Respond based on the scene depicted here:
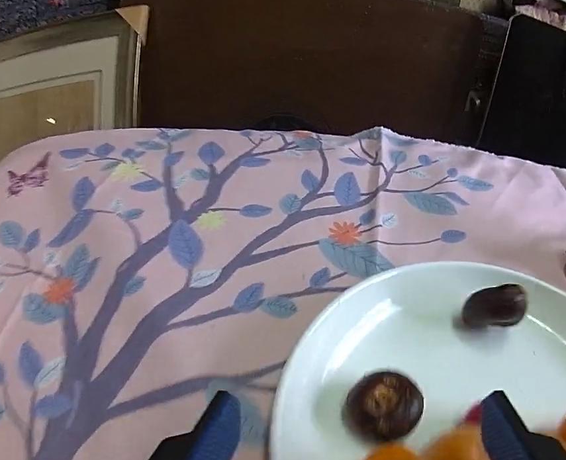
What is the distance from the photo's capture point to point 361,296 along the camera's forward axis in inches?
9.07

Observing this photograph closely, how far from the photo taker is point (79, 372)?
21.8 centimetres

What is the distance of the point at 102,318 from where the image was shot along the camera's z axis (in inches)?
9.81

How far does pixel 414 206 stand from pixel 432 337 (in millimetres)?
158

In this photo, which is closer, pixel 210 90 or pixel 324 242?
pixel 324 242

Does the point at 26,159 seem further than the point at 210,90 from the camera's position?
No

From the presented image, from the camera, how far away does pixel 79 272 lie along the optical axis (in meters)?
0.282

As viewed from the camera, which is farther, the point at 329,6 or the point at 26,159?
the point at 329,6

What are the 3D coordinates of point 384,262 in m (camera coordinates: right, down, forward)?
(0.077, 0.024, 0.303)

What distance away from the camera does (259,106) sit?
99.9cm

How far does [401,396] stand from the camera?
18.3 cm

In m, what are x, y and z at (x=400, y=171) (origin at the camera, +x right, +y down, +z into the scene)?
(0.121, -0.064, 0.412)

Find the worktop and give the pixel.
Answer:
[1,455]

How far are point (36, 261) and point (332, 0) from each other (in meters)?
0.855

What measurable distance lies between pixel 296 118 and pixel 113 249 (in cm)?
78.9

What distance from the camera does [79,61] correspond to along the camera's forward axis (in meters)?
0.887

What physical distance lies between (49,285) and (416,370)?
268mm

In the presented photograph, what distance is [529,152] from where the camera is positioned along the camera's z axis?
90.7 cm
